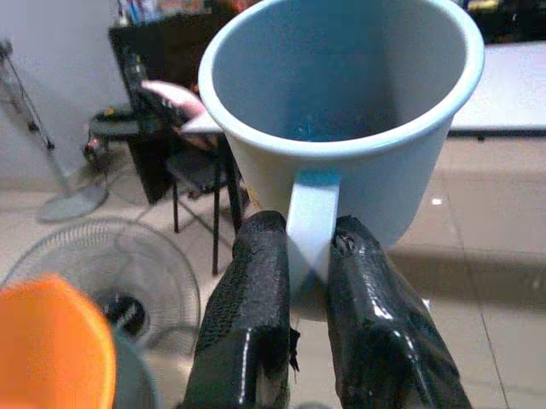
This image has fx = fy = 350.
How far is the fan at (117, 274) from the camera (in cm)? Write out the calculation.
Real span: about 38.5 cm
Edge pixels: (42, 240), (199, 311)
Apparent span = sqrt((199 - 42)^2 + (311 - 240)^2) = 172 px
Distance = focal length * real span / apparent span = 350 * 38.5 / 172 = 78.3 cm
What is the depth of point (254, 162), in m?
0.091
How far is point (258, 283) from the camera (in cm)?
6.3
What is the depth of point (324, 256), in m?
0.080
